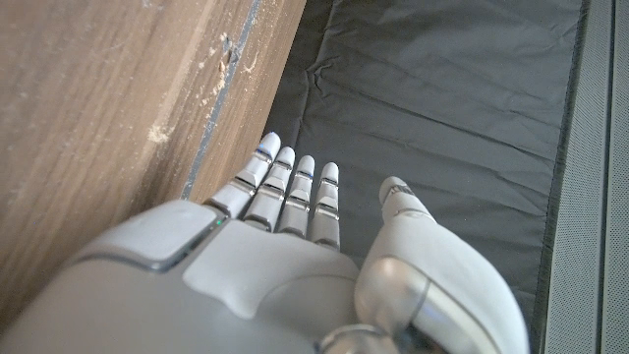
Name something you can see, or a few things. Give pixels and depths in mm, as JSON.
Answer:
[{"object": "curtain", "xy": [442, 89], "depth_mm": 616}]

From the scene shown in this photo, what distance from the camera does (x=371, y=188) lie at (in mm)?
565

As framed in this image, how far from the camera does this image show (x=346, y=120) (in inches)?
22.47

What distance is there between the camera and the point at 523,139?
63.5cm

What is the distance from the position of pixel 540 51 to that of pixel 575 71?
127 millimetres

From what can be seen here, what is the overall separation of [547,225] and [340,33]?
772mm

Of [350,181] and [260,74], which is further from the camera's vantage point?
[350,181]

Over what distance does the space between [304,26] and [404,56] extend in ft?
0.938

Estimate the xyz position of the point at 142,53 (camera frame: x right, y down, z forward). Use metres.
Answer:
(-0.110, -0.076, 0.137)

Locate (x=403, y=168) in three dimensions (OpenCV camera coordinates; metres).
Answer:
(0.227, -0.040, 0.581)

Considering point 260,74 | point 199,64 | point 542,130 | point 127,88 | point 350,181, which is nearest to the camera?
point 127,88

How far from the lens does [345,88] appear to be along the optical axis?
0.578 m

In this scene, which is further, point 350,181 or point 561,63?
point 561,63

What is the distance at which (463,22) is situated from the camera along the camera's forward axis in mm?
643

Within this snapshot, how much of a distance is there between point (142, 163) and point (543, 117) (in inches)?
37.48

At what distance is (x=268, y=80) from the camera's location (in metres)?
0.451

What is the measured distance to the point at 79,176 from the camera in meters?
0.120

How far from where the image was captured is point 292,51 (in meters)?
0.570
